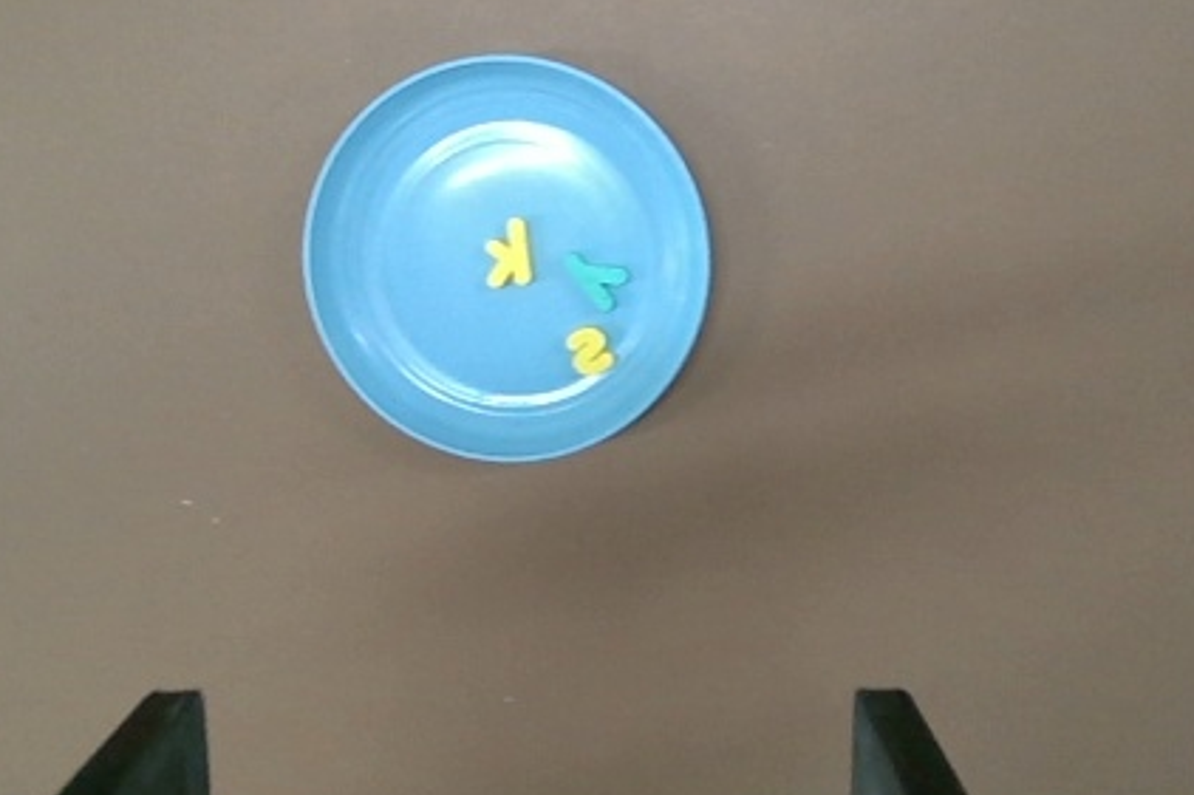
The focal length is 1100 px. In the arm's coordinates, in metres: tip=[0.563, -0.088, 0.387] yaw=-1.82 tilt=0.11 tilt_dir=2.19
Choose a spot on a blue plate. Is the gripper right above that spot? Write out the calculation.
Blue plate: at (502, 224)
Spot straight below the gripper: (640, 290)
Error right in the image ≈ -0.068 m
Error up in the image ≈ 0.032 m
Image right, in the arm's axes = (cos(yaw), sin(yaw)) = (cos(-1.82), sin(-1.82)) = (-0.247, -0.969)
Image up, in the arm's axes = (-sin(yaw), cos(yaw)) = (0.969, -0.247)
Move = error right × image right + error up × image up = -0.068 × (-0.247, -0.969) + 0.032 × (0.969, -0.247) = (0.048, 0.058) m
Goal = tip + move = (0.563, -0.088) + (0.048, 0.058) = (0.611, -0.030) m
Length of the move = √(0.048² + 0.058²) = 0.075 m
Lined up (within 0.02 m)? 0.075 ≥ 0.02, so no
